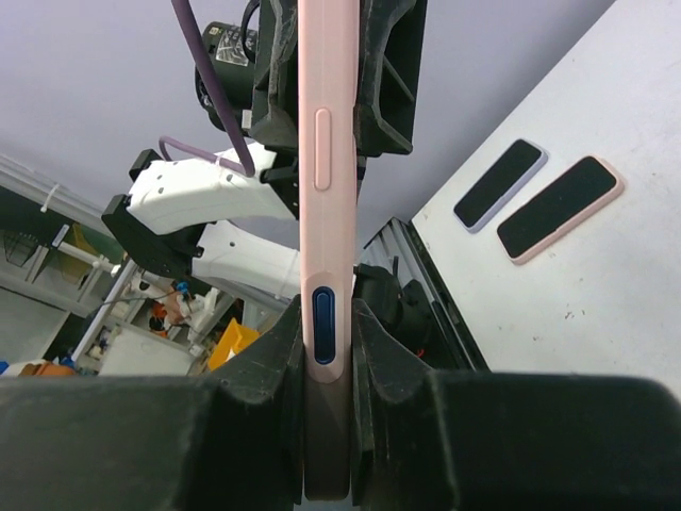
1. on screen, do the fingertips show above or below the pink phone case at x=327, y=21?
below
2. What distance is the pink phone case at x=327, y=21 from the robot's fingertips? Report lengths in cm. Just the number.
9
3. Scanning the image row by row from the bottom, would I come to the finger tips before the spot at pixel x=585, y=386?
no
